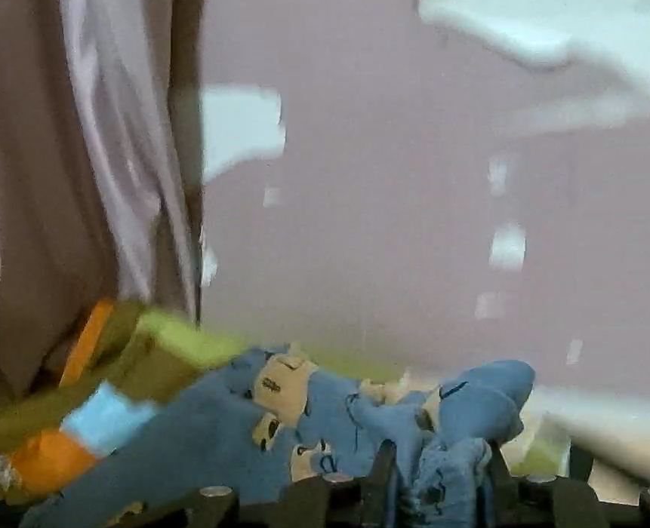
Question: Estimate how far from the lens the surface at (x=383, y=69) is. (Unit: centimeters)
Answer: 39.4 centimeters

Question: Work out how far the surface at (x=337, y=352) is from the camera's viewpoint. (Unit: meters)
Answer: 0.520 meters

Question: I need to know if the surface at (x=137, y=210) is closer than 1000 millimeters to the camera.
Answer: yes

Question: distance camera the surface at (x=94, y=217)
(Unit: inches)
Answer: 25.0 inches

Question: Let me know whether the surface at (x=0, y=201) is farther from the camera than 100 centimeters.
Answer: no

